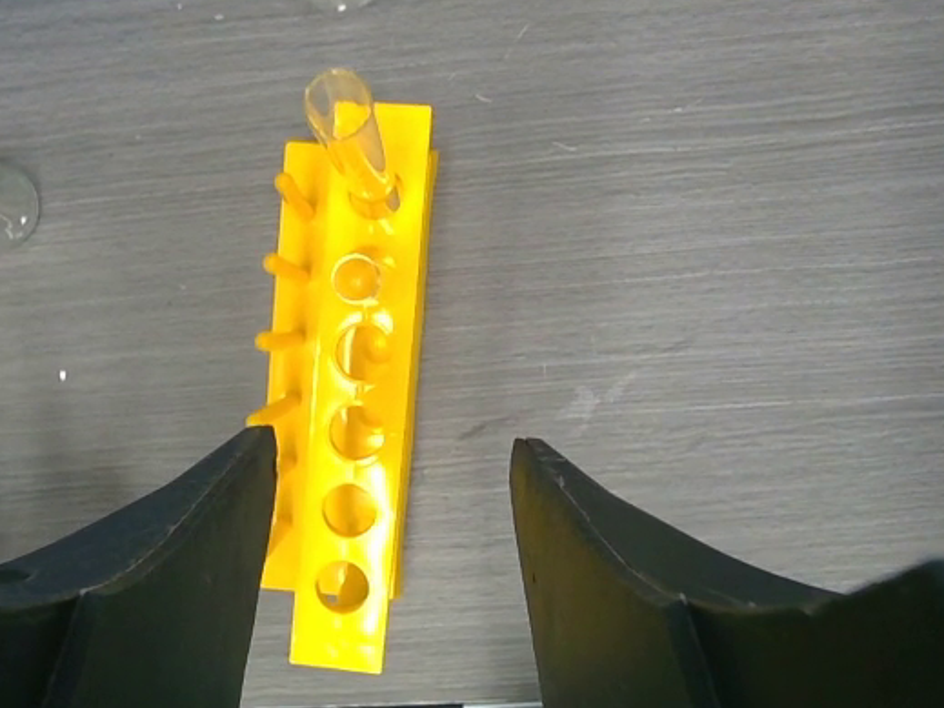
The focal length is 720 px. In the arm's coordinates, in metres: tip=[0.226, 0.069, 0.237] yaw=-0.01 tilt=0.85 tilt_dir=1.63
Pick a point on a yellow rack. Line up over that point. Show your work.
Yellow rack: pixel (355, 421)
Going straight down, the gripper lands at: (428, 387)
Error right in the image ≈ -0.026 m
Error up in the image ≈ -0.008 m
Image right, in the arm's axes = (cos(yaw), sin(yaw)) = (cos(-0.01), sin(-0.01)) = (1.000, -0.010)
Image up, in the arm's axes = (-sin(yaw), cos(yaw)) = (0.010, 1.000)
Move = error right * image right + error up * image up = -0.026 * (1.000, -0.010) + (-0.008) * (0.010, 1.000) = (-0.026, -0.008) m
New position = tip + move = (0.226, 0.069) + (-0.026, -0.008) = (0.200, 0.061) m
Length of the move = sqrt((-0.026)^2 + (-0.008)^2) = 0.027 m
Lined up before the move (within 0.02 m)? 0.027 >= 0.02, so no
